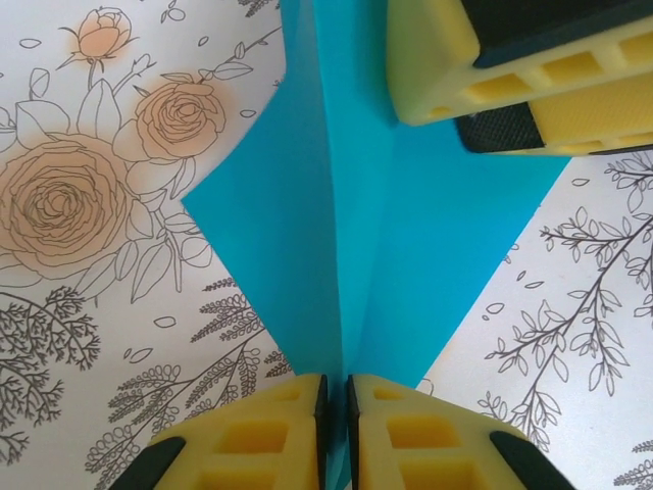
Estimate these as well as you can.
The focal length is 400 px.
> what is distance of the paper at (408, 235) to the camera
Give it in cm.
approx. 11.3 cm
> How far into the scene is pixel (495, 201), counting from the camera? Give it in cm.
approx. 11.8 cm
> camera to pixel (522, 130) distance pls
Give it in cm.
approx. 11.2 cm
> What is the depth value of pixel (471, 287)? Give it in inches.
approx. 4.4 in
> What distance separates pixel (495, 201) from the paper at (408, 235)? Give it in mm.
approx. 29 mm
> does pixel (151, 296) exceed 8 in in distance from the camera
nope
